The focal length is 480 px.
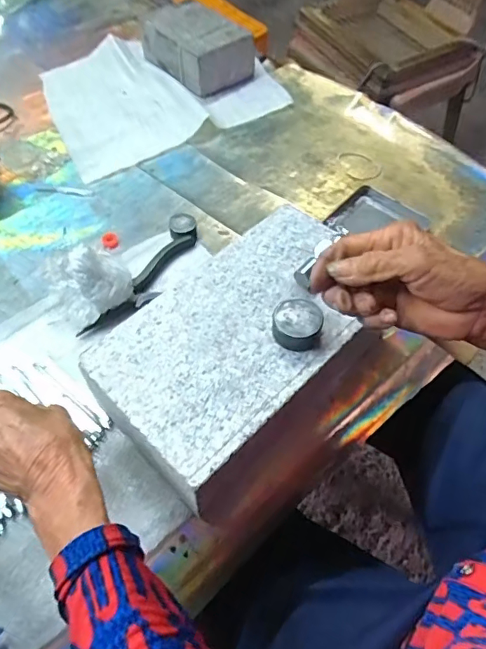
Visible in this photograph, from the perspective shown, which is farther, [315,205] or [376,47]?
[376,47]

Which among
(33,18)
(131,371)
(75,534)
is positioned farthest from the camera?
(33,18)

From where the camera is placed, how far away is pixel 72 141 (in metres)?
0.673

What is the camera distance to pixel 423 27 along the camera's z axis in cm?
118.3

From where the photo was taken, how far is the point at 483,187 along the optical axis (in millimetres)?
585

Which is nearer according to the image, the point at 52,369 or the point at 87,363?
the point at 87,363

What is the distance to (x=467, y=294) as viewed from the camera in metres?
0.289

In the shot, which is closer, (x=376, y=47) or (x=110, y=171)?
(x=110, y=171)

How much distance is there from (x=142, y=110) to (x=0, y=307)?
0.383 metres

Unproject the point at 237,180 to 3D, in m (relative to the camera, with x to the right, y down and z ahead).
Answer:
(-0.007, -0.185, 0.611)

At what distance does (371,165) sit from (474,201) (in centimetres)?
13.6

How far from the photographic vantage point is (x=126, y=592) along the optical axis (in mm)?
260

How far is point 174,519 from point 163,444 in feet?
0.269

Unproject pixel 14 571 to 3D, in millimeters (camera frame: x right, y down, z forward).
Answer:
(-169, 183, 360)

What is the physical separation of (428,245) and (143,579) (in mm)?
264

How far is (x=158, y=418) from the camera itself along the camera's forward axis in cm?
34.3

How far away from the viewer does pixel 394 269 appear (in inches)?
11.79

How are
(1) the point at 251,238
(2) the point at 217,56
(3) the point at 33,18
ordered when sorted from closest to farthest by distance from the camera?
(1) the point at 251,238, (2) the point at 217,56, (3) the point at 33,18

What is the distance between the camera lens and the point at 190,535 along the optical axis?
0.377 m

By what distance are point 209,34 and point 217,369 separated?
599 millimetres

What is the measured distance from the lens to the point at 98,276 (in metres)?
0.456

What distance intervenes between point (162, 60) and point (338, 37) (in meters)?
0.665

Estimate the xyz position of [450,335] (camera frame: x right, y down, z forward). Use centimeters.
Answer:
(13.6, 0.7, 31.1)
